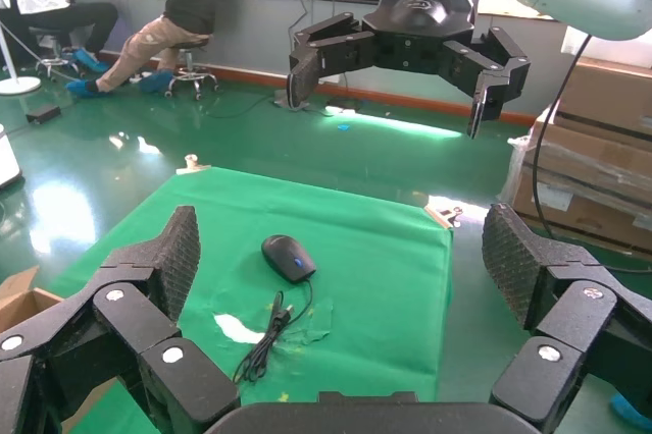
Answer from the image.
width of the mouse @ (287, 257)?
I'd say 5.7 cm.
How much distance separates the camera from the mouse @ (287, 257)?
Estimated at 70.8 cm.
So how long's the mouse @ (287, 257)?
Around 9.5 cm, longest side.
